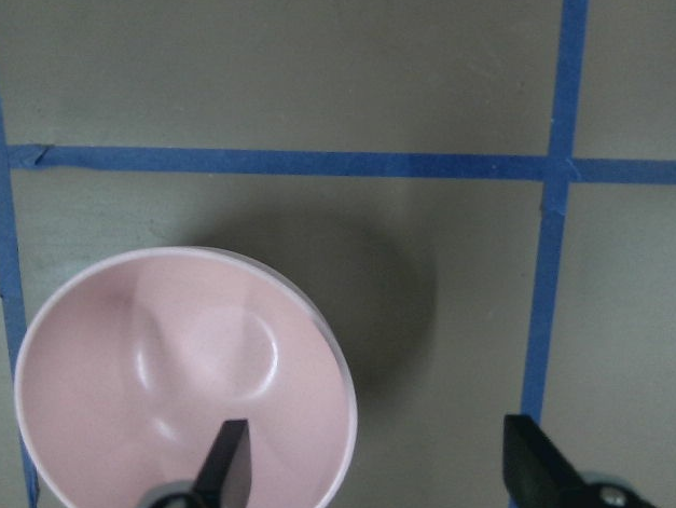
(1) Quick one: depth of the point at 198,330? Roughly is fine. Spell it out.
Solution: Twenty-two centimetres.
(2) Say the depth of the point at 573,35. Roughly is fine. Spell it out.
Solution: Nineteen centimetres.
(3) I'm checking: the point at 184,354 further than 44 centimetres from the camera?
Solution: No.
